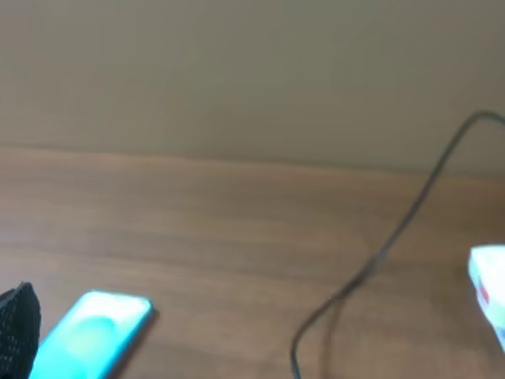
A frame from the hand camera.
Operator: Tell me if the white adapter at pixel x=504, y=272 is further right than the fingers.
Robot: yes
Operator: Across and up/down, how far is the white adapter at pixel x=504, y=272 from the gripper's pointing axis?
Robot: In gripper coordinates, pointing the fingers straight at the white adapter at pixel x=504, y=272 calls for a shift of 6.7 inches to the right and 7.0 inches down.
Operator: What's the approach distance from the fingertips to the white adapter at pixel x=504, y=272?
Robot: Measured along the approach axis, the fingertips are short of the white adapter at pixel x=504, y=272 by 8.8 inches.
